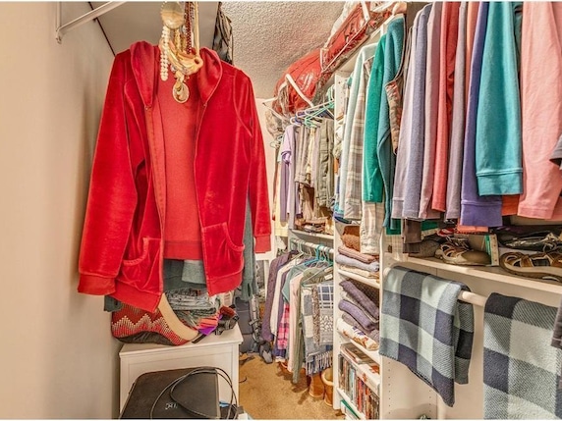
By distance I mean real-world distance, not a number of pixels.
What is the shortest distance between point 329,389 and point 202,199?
1.62m

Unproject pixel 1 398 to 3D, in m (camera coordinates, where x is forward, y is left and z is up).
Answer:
(0.45, 0.46, -0.31)

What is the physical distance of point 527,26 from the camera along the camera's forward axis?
0.65 m

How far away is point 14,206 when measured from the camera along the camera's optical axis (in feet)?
1.61

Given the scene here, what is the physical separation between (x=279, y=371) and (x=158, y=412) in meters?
1.49

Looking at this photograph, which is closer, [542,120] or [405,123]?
[542,120]

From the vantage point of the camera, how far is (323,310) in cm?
174

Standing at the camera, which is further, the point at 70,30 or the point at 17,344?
the point at 70,30

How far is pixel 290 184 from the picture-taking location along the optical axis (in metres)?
2.14

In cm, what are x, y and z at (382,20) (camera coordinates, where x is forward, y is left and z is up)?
(126, -44, 83)

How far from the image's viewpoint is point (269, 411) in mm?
1700

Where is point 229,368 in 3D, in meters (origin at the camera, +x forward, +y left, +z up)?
(1.26, 0.23, -0.70)

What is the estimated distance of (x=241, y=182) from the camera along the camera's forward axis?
2.86 ft

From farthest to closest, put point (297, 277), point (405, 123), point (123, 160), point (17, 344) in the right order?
point (297, 277) > point (405, 123) > point (123, 160) > point (17, 344)

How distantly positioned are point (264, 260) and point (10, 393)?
2305 mm

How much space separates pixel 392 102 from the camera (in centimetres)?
98

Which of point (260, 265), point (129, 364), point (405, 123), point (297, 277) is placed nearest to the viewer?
point (405, 123)

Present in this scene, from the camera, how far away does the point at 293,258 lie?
2265mm

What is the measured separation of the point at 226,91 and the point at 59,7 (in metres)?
0.43

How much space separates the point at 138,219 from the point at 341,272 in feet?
3.92

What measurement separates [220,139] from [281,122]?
1841 mm

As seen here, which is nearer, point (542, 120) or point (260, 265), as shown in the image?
point (542, 120)

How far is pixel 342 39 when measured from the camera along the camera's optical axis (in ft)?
4.99
